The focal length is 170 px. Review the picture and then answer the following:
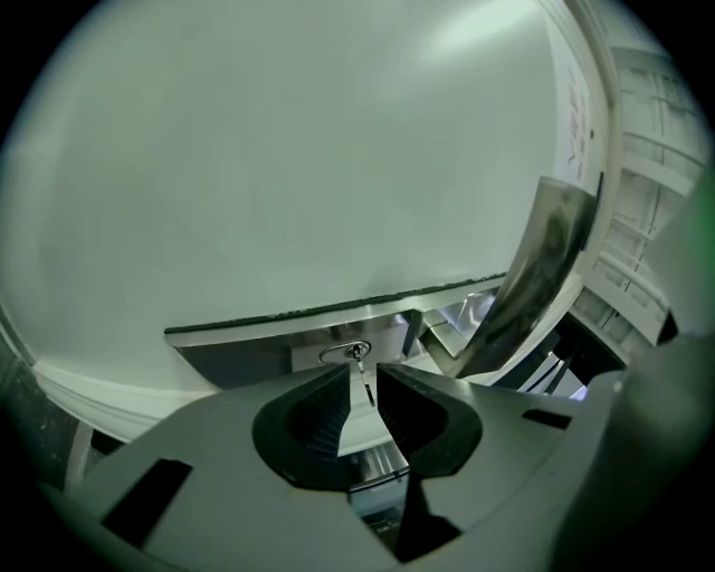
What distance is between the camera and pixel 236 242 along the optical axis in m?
0.068

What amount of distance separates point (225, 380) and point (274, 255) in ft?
0.365

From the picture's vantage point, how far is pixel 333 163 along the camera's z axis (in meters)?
0.064

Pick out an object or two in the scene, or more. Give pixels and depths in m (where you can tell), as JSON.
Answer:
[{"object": "thin key", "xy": [360, 366], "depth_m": 0.129}, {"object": "handle", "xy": [546, 267]}]

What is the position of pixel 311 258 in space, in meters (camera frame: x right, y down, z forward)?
(-0.024, -0.013, 0.083)

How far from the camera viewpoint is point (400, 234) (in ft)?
0.299

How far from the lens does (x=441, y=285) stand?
0.406ft

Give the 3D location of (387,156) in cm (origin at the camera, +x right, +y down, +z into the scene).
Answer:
(1.3, -6.1, 6.8)

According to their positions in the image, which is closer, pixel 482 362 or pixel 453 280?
pixel 482 362

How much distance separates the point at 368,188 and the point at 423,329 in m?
0.108

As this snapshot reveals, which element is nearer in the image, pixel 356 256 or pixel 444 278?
pixel 356 256

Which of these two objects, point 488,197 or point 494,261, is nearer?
point 488,197

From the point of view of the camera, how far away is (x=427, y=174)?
7.7 centimetres

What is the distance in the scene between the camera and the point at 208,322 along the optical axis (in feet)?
0.271

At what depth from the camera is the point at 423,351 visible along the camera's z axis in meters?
0.149

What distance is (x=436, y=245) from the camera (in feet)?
0.336

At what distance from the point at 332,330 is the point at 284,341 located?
0.101ft

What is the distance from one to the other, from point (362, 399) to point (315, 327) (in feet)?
0.327
